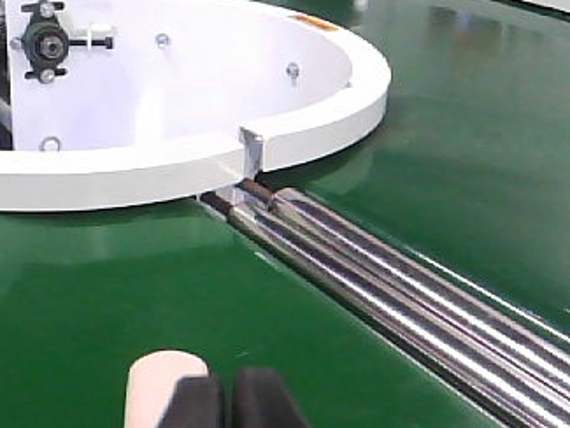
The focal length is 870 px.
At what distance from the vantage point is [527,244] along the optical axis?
685 mm

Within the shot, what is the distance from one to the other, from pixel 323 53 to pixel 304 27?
62mm

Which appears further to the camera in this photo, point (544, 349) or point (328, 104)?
point (328, 104)

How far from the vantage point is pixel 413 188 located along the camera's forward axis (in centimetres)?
76.2

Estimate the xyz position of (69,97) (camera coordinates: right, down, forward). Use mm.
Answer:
(-292, -159, 1161)

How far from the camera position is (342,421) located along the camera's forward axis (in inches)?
18.59

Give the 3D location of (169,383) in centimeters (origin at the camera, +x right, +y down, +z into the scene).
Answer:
(-5.3, 7.8, 39.6)

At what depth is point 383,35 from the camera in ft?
4.02

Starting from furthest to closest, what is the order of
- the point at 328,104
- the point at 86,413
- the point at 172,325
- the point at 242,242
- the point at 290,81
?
the point at 290,81 → the point at 328,104 → the point at 242,242 → the point at 172,325 → the point at 86,413

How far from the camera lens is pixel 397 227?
69.5cm

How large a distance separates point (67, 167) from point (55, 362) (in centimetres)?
19.1

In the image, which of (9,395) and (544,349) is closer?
(9,395)

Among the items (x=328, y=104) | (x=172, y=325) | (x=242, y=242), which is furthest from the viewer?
(x=328, y=104)

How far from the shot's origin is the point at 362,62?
93.9 cm

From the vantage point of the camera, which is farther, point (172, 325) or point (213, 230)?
point (213, 230)

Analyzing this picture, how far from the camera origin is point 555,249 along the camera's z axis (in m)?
0.68

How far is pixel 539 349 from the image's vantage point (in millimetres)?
554

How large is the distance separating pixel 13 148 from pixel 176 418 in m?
1.12

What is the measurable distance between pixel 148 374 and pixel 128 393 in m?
0.01

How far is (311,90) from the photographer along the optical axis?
3.420ft

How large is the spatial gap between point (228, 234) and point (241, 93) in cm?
51.3

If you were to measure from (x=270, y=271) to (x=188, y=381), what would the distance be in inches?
19.62

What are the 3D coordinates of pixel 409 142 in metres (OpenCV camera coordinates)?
(0.120, -0.069, 0.858)
